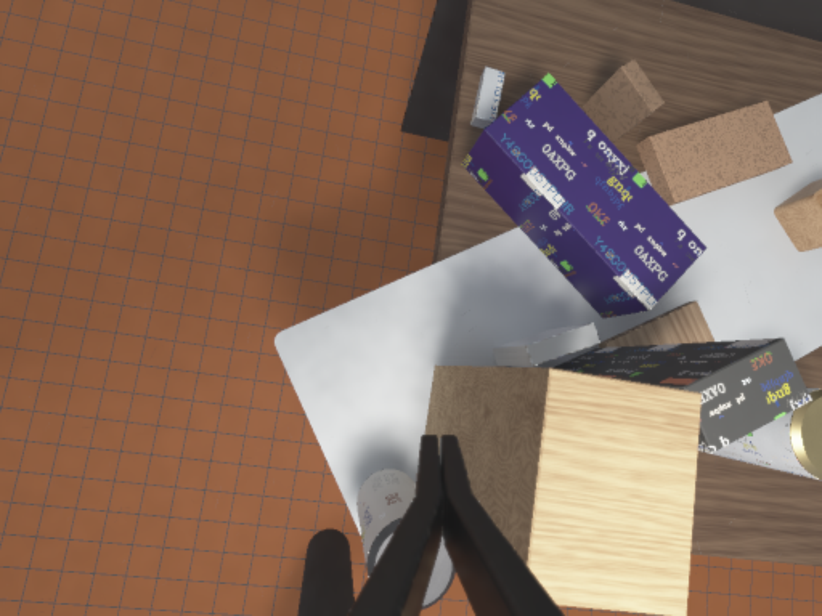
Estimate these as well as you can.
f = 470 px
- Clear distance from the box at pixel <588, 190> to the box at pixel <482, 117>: 6mm
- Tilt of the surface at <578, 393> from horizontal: 0°
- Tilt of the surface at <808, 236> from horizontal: 90°
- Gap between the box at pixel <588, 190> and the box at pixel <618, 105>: 53mm
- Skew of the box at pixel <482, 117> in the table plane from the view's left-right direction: 78°
